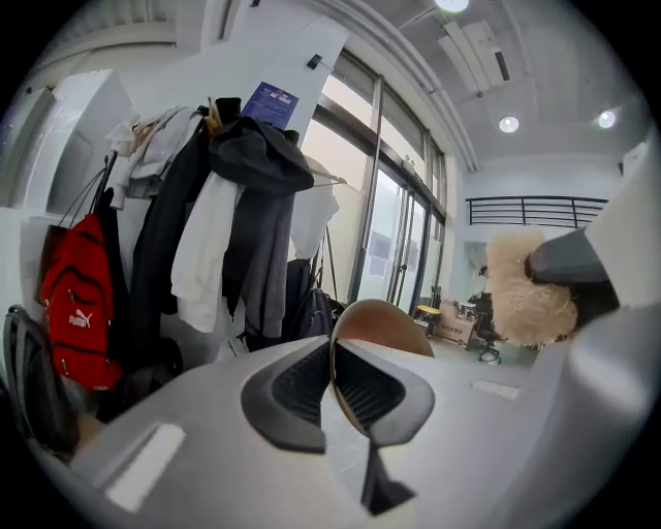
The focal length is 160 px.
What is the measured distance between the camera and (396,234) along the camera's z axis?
2.137 metres

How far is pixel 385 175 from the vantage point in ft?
6.301

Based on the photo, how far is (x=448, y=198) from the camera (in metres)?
3.167

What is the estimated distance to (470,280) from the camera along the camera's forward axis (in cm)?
417.2

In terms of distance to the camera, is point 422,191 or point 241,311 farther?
point 422,191

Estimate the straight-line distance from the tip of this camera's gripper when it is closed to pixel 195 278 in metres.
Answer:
0.404

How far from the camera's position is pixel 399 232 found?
215.6 cm

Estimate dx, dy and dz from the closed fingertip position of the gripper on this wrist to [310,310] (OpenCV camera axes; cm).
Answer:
(-9.0, 16.1, 54.9)

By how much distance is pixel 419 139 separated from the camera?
2.610 m

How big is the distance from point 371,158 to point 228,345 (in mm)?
2240

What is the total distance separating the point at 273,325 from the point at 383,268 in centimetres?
181.7

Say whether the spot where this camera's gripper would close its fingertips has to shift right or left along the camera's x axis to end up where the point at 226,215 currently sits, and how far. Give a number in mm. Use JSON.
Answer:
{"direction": "left", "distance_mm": 293}

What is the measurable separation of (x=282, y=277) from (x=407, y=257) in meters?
2.225

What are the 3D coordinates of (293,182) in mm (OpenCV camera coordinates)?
(-117, -265, 480)

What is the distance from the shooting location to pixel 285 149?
440 millimetres

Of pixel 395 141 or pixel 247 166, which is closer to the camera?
pixel 247 166

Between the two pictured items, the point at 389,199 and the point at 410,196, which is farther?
the point at 410,196

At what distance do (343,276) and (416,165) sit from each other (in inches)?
104.22

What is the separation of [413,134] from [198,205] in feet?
12.759

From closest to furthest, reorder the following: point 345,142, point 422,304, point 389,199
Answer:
point 345,142 → point 389,199 → point 422,304

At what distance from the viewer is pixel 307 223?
2.351ft

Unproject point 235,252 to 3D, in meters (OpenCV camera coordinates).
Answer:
(-0.384, -0.037, 0.586)

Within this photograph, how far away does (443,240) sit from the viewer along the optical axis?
319.9 centimetres

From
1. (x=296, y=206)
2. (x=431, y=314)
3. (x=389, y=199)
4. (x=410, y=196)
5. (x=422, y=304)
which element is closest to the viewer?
(x=296, y=206)

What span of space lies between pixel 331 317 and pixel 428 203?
3.022 m

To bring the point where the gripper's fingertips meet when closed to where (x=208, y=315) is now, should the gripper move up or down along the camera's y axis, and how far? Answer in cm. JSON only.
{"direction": "down", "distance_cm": 10.6}

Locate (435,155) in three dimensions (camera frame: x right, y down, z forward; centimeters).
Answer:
(272.2, -272.1, 305.9)
